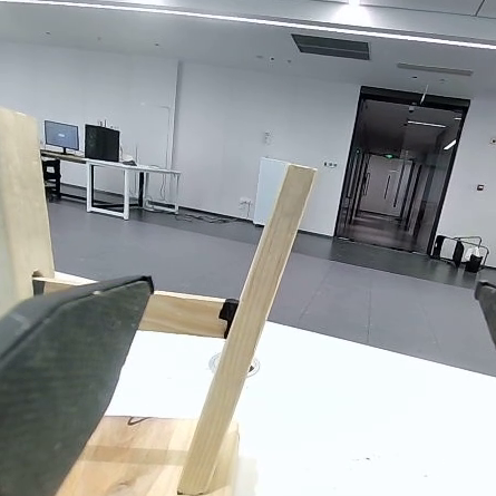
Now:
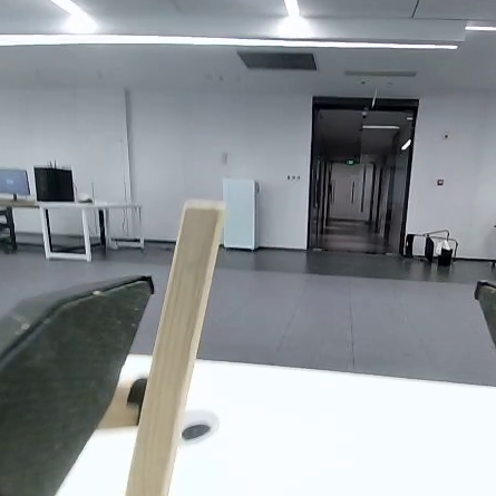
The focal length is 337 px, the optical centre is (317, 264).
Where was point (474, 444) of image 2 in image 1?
out of view
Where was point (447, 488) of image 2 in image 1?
[470, 456]
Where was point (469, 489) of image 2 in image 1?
[492, 461]
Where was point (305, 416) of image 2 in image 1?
[338, 375]
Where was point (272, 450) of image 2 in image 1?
[307, 397]
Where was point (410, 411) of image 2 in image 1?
[437, 388]
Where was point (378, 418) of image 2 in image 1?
[406, 388]
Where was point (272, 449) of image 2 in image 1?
[307, 396]
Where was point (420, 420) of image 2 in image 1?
[447, 397]
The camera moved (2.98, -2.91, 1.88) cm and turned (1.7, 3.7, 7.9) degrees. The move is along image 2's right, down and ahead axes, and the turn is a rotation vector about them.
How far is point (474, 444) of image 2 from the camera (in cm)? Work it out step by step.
In image 1: out of view, so can't triangulate
Depth by eye ≈ 34.0 cm
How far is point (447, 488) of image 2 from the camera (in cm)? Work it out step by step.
In image 1: (470, 456)
Lens distortion: small
Corrected for the turn = (470, 456) rotated by (-1.7, -3.7, -7.9) degrees = (472, 442)
Disparity in y = 442 - 488 = -46 px
Pixels from centre = 442 - 264 = 178 px
Depth = (focal length · move down - pixels from centre · move ahead) / disparity = (337 · (-2.91) - 178 · 1.88) / (-46) = (-980.67 - 334.64) / (-46) = -1315.31 / (-46) = 28.6 cm
